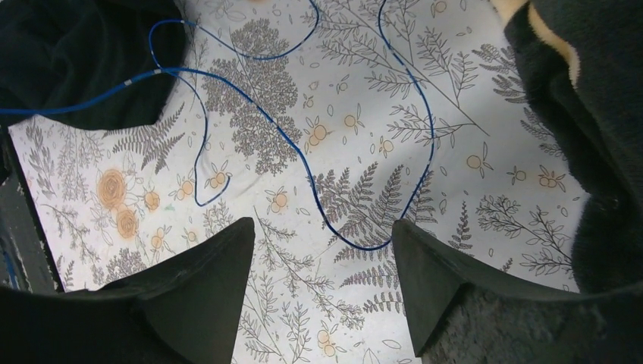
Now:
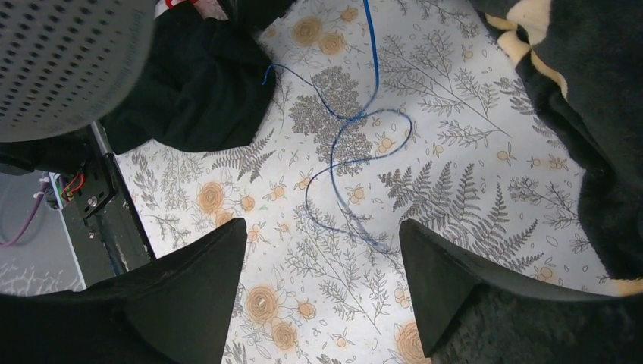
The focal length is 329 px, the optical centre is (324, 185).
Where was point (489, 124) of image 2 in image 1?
[460, 114]
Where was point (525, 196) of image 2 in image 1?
[500, 224]
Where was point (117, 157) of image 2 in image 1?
[9, 128]
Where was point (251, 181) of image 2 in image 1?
[156, 172]
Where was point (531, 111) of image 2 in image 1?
[522, 99]
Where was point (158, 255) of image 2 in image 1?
[55, 255]
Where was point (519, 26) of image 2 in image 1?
out of view
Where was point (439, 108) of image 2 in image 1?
[393, 87]
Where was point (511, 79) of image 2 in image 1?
[498, 47]
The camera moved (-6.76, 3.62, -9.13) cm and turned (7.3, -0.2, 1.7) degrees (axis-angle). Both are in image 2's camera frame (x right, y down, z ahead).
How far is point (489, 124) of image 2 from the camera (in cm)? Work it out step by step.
Match in image 1: (460, 114)
Lens distortion: small
With the camera's turn undone = (460, 114) rotated by (-7.3, 0.2, -1.7) degrees = (457, 153)
Parallax in x = 457 - 489 = -32 px
Pixels from centre = 457 - 324 = 133 px
Depth = (focal length * move right - pixels from centre * move ahead) / parallax = (329 * (-6.76) - 133 * (-9.13)) / (-32) = (-2224.04 - (-1214.29)) / (-32) = -1009.75 / (-32) = 31.6 cm
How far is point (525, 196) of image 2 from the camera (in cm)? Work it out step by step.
Match in image 1: (500, 224)
Lens distortion: small
With the camera's turn undone = (500, 224) rotated by (-7.3, 0.2, -1.7) degrees = (507, 262)
Parallax in y = 262 - 196 = 66 px
Pixels from centre = 262 - 185 = 77 px
Depth = (focal length * move down - pixels from centre * move ahead) / parallax = (329 * 3.62 - 77 * (-9.13)) / 66 = (1190.98 - (-703.01)) / 66 = 1893.99 / 66 = 28.7 cm
